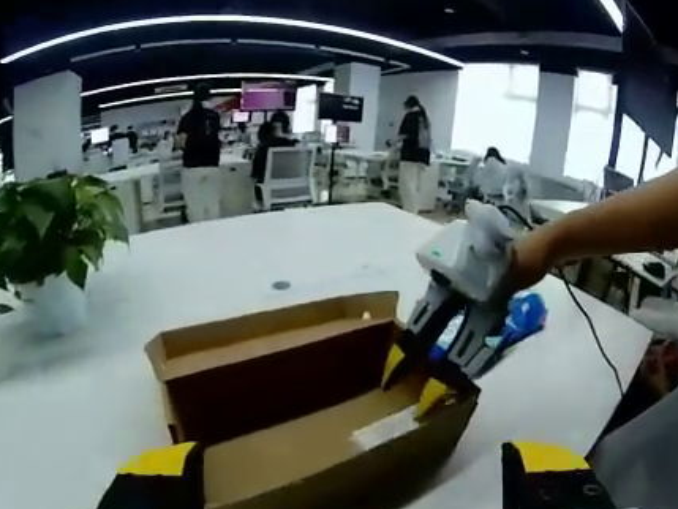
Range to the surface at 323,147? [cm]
433.3cm.
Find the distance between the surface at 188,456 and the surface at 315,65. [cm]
769.8cm.
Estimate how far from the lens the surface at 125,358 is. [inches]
17.1in.
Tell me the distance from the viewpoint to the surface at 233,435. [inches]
12.8in.
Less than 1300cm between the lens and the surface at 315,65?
Yes.
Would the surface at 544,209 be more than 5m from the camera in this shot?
No.
